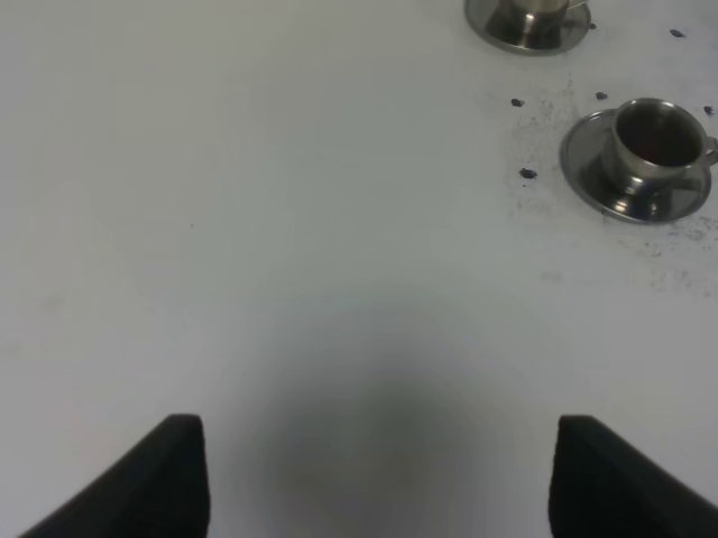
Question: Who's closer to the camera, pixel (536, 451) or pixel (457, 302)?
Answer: Pixel (536, 451)

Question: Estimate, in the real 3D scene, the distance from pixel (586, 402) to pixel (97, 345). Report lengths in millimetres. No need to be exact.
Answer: About 258 millimeters

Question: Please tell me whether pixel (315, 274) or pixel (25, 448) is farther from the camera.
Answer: Pixel (315, 274)

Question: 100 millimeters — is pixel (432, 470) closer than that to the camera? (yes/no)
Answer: No

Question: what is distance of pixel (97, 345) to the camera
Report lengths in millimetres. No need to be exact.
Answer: About 359 millimeters

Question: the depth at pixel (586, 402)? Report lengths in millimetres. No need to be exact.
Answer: About 358 millimeters

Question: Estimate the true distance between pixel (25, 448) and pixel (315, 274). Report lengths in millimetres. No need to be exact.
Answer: About 170 millimeters

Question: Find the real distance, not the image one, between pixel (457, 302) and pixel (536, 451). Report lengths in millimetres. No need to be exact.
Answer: About 279 millimeters

